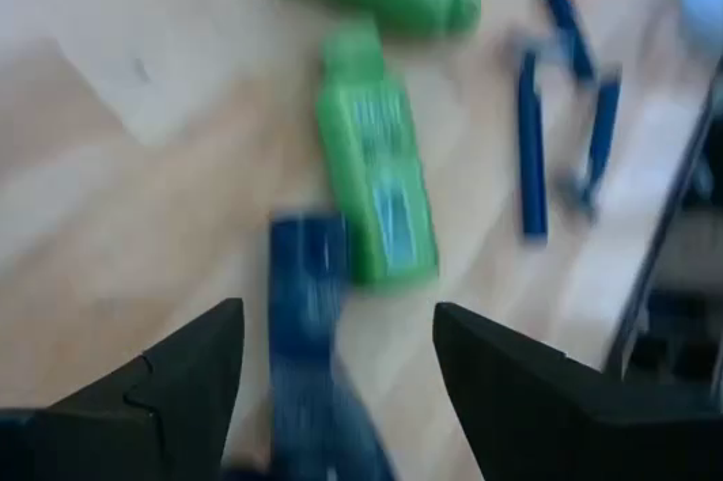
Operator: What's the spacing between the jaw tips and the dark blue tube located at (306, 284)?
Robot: 0.028 meters
